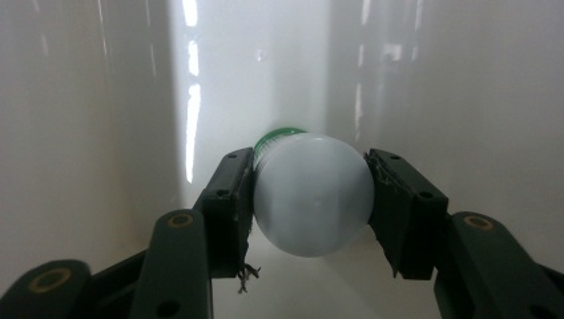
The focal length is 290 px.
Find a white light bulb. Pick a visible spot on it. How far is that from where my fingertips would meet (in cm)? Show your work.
Where the fingertips would meet: pixel (304, 176), depth: about 11.2 cm
White light bulb: pixel (313, 196), depth: about 8.8 cm
Forward = object depth - fingertip depth = 8.8 - 11.2 = -2.4 cm
Right of the fingertips: about 0.1 cm
Down from the fingertips: about 0.5 cm
Distance = sqrt(forward^2 + right^2 + down^2) = sqrt((-2.4)^2 + 0.1^2 + 0.5^2) = 2.5 cm
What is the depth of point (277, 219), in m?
0.09
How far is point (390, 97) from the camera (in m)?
0.15
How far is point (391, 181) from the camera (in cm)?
8.3
